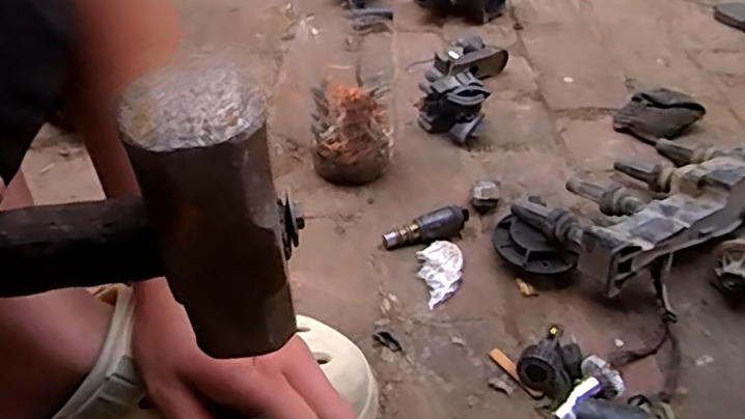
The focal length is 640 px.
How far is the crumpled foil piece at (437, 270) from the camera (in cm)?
60.0
